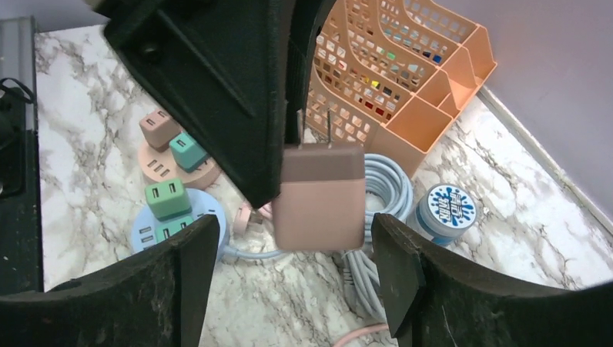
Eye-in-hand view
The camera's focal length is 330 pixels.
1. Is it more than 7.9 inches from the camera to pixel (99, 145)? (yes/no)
Yes.
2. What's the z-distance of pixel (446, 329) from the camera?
2.9 inches.
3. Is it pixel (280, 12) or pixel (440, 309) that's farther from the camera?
Pixel (280, 12).
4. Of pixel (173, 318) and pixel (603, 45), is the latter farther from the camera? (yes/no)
Yes.
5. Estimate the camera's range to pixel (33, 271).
15.0 inches.
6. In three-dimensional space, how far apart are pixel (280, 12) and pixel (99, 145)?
18.4 inches.
